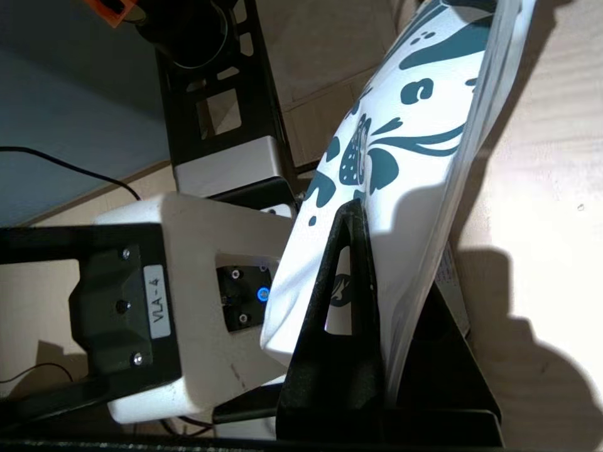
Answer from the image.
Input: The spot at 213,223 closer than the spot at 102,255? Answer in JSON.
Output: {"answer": false}
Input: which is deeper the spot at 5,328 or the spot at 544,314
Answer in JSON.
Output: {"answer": "spot at 5,328"}
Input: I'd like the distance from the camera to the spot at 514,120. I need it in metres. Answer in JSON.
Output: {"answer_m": 0.29}
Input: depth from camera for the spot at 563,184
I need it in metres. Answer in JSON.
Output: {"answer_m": 0.27}
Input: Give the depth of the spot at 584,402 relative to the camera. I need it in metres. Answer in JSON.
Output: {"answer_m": 0.26}
